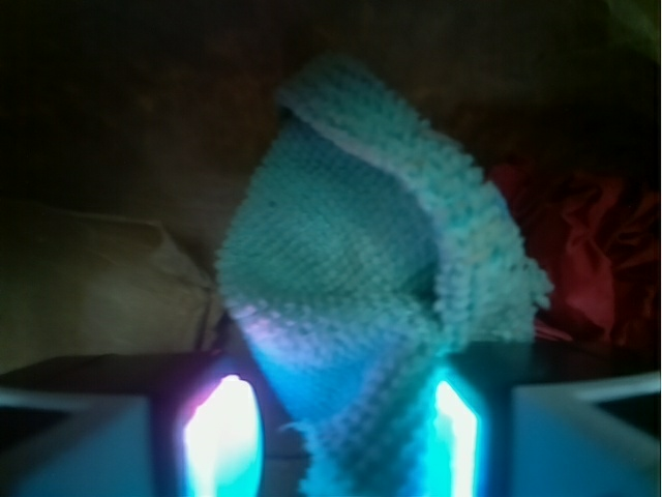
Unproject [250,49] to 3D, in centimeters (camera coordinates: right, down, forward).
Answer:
(-1.4, -4.4, 7.2)

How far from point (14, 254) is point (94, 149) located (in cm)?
3.2

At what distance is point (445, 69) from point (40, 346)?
11.2cm

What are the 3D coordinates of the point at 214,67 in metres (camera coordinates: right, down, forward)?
(-0.022, -0.041, 0.074)

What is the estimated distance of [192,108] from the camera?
7.9cm

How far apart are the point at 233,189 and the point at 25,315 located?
57 millimetres

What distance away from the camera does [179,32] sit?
0.225 ft

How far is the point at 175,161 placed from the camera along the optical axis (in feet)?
0.269

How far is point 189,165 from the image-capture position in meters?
0.082

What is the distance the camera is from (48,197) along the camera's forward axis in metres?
0.079

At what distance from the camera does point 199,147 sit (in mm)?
82

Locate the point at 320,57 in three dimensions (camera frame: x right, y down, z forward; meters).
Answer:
(0.001, -0.043, 0.073)

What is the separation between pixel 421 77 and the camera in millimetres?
76

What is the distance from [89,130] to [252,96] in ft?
0.133

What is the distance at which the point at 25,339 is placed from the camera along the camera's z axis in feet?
0.240

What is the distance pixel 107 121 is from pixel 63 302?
0.044m

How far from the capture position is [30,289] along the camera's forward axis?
0.247 ft
